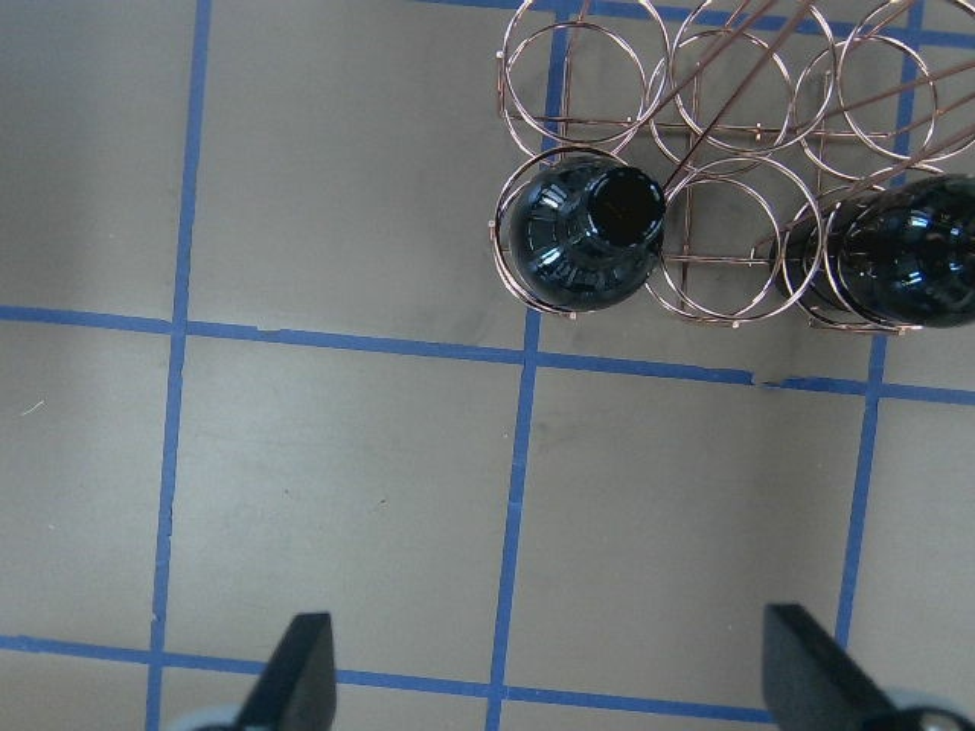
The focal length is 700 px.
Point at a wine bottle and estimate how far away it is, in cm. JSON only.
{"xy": [587, 220], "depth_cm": 23.1}
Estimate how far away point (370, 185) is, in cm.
48.2
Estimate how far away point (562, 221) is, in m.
0.29
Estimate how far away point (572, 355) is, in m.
0.49
